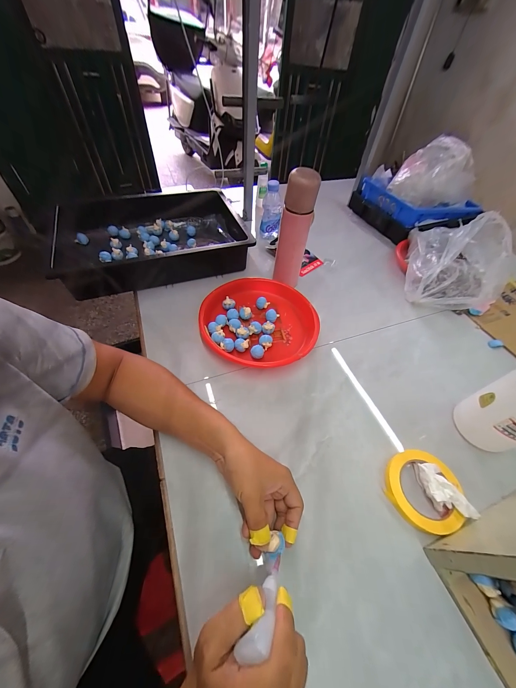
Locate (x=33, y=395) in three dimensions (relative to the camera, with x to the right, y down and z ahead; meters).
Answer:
(-0.242, 0.055, 0.269)

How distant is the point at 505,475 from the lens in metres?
0.42

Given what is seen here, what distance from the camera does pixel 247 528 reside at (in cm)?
31.1

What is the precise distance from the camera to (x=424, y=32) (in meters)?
1.69

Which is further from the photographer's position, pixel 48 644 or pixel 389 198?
pixel 389 198

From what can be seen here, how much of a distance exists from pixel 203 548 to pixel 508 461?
0.52 m

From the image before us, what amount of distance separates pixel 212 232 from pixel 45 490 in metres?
0.69

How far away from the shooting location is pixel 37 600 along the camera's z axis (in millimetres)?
240

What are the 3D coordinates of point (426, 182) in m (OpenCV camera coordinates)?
(0.505, -0.483, 0.746)

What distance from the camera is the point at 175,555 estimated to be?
0.33 m

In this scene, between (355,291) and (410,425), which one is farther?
(355,291)

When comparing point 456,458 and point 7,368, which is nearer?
point 7,368

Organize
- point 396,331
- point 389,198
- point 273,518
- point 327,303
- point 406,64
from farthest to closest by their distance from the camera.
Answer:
point 406,64, point 389,198, point 327,303, point 396,331, point 273,518

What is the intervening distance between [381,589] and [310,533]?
101 millimetres

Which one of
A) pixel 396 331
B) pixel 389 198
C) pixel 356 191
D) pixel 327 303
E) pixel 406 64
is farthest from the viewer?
pixel 406 64

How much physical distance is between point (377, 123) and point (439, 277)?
22.07 inches

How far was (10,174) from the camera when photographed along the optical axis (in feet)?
4.80

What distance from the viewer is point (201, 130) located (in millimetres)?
2146

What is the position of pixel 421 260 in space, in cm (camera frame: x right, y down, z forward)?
(42.2, -21.5, 64.5)

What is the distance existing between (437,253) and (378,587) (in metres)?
0.68

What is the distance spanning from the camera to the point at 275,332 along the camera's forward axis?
0.56m

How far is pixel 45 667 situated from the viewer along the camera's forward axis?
10.22 inches

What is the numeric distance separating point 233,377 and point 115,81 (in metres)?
1.80
